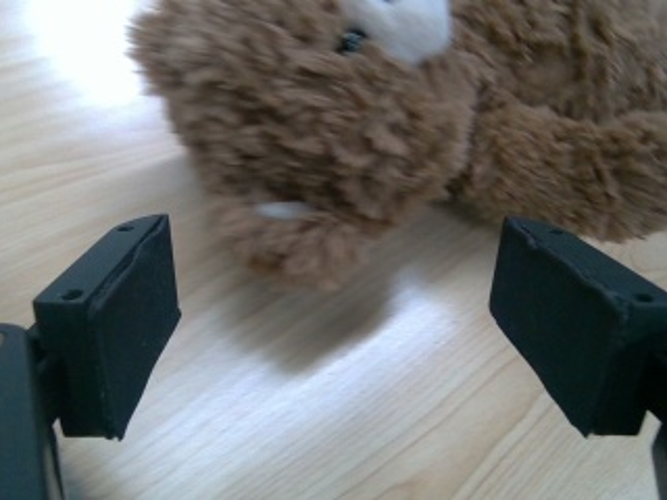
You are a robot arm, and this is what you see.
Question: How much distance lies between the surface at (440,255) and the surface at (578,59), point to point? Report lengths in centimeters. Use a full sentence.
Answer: The distance from the surface at (440,255) to the surface at (578,59) is 12.1 cm.

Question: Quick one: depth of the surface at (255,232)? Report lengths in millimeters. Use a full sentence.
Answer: Relative to the camera, the surface at (255,232) sits at a depth of 162 mm.

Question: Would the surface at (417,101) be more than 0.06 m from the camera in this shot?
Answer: Yep

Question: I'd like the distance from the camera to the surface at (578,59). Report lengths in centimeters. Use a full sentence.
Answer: The surface at (578,59) sits 23.5 cm from the camera.

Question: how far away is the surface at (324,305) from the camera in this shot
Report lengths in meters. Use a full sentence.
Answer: In this image, the depth of the surface at (324,305) is roughly 0.208 m.

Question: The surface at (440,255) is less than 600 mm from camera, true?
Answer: Yep

